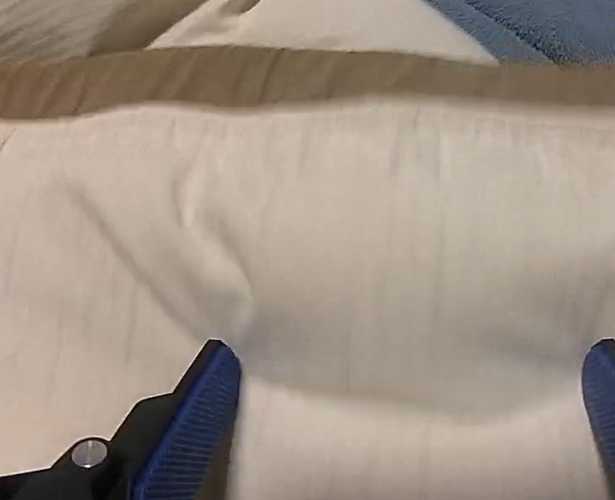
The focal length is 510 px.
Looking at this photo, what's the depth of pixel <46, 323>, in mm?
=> 134 millimeters
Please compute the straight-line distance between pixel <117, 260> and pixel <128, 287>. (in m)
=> 0.009 meters
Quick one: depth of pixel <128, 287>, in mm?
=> 136 millimeters
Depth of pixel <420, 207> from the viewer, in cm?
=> 12.5 centimeters
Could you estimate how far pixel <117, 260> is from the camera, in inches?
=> 5.5 inches
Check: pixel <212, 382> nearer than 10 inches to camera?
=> Yep
